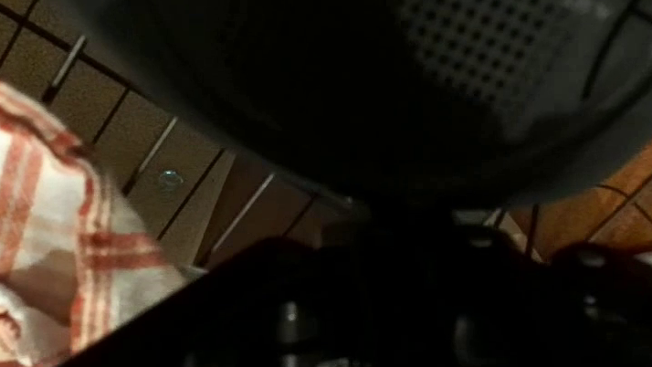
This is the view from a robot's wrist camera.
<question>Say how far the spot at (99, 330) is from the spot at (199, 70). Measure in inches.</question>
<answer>2.9 inches</answer>
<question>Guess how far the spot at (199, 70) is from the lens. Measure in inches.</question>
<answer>4.1 inches</answer>
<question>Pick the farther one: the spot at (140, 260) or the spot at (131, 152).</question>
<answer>the spot at (131, 152)</answer>
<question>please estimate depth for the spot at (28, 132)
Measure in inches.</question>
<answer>6.1 inches</answer>
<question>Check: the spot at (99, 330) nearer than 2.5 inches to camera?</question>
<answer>no</answer>
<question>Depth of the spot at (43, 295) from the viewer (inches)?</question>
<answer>6.6 inches</answer>
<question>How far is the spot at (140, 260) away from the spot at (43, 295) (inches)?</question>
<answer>1.2 inches</answer>
